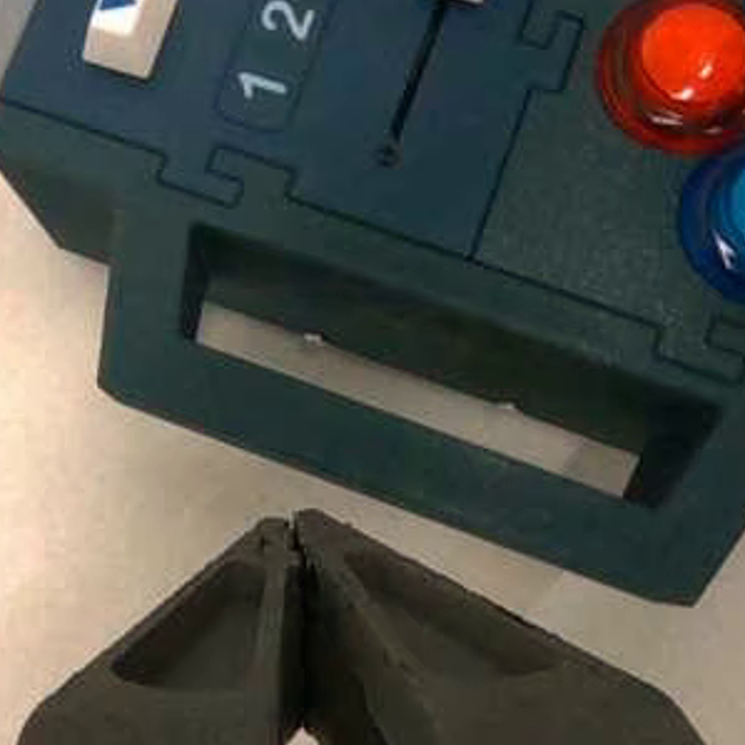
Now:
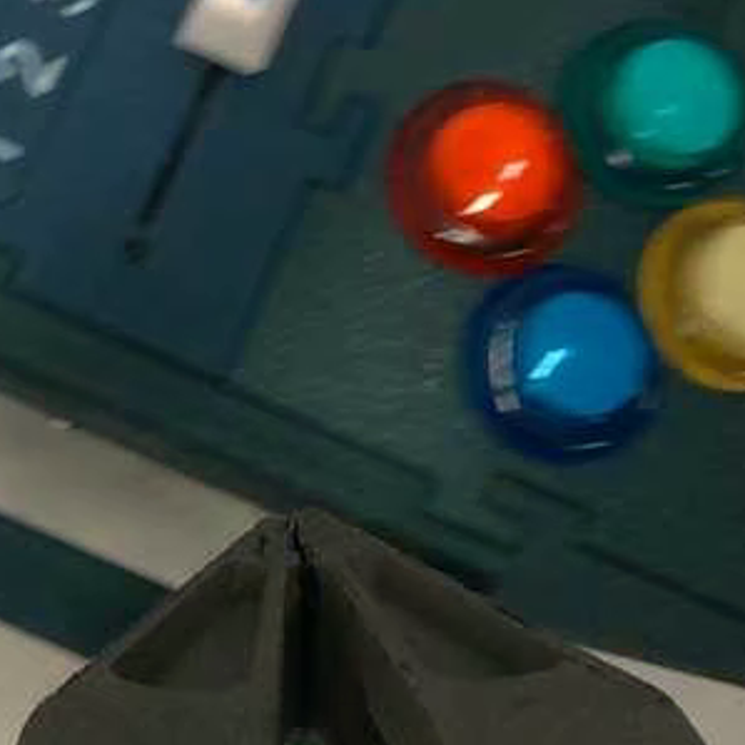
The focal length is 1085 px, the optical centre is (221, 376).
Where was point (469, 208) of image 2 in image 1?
[672, 95]
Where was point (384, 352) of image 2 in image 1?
[608, 223]
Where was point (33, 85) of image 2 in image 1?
[295, 32]
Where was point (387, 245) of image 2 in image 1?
[603, 134]
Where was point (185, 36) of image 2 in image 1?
out of view
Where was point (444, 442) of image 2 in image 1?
[667, 294]
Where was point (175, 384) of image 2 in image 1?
[432, 263]
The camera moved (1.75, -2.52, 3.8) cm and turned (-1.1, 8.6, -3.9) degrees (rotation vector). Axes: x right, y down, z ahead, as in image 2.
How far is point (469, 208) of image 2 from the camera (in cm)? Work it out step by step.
Match in image 1: (672, 95)
Lens distortion: small
With the camera's turn undone = (672, 95) rotated by (1.1, -8.6, 3.9) degrees = (510, 112)
Parallax in y = 112 − 208 = -96 px
Pixels from centre = 112 − 376 = -264 px
Depth = (focal length × move down − pixels from centre × move ahead) ÷ parallax = (1085 × (-2.52) − (-264) × 3.8) ÷ (-96) = (-2734.2 − (-1003.2)) ÷ (-96) = -1731 ÷ (-96) = 18.0 cm
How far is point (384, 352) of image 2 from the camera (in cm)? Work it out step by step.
Match in image 1: (608, 223)
Lens distortion: small
With the camera's turn undone = (608, 223) rotated by (1.1, -8.6, 3.9) degrees = (443, 229)
Parallax in y = 229 − 352 = -123 px
Pixels from centre = 229 − 376 = -147 px
Depth = (focal length × move down − pixels from centre × move ahead) ÷ parallax = (1085 × (-2.52) − (-147) × 3.8) ÷ (-123) = (-2734.2 − (-558.6)) ÷ (-123) = -2175.6 ÷ (-123) = 17.7 cm
